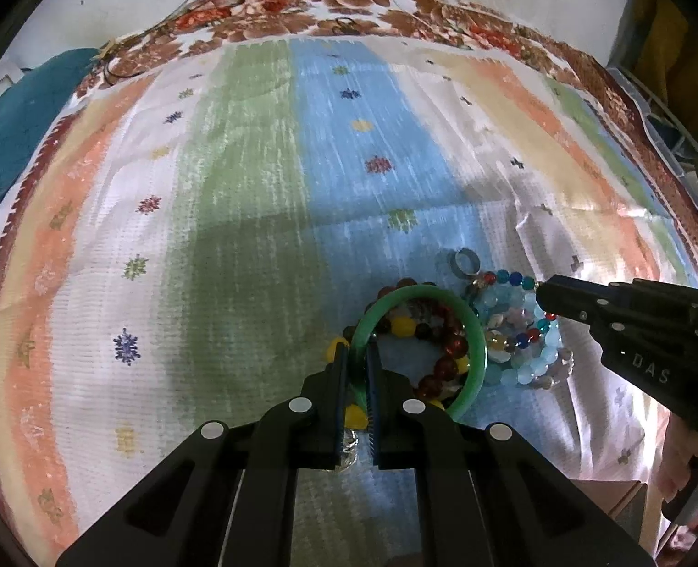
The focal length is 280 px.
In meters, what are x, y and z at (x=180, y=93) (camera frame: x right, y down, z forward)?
(-0.209, -0.233, 0.241)

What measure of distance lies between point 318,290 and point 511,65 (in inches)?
24.19

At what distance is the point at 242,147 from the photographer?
205mm

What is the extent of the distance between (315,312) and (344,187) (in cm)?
9.3

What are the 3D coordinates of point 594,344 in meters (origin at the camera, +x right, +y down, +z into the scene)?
(0.187, 0.046, 0.151)

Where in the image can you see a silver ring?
(467, 261)

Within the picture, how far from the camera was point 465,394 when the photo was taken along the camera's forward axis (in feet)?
0.405

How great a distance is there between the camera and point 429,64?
1.014ft

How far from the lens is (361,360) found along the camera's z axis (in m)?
0.118

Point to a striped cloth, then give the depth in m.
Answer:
(259, 201), 0.183 m

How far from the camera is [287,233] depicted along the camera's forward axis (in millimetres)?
174

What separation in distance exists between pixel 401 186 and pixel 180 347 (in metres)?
0.181

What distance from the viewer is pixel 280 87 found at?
246 mm

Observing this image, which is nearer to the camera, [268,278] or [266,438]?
[266,438]

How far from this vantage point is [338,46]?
1.033 feet

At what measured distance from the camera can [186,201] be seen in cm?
17.9

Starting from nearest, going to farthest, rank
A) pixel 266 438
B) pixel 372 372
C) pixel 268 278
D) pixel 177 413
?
1. pixel 266 438
2. pixel 372 372
3. pixel 177 413
4. pixel 268 278

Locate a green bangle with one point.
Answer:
(475, 348)

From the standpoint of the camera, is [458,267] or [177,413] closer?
[177,413]

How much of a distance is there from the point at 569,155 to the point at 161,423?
0.487m
